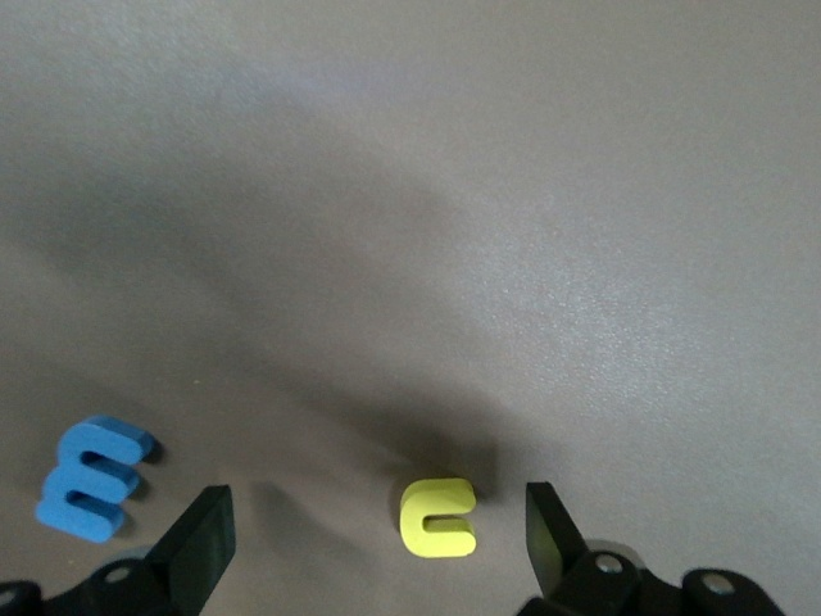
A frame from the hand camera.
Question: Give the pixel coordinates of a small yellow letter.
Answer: x=414, y=520

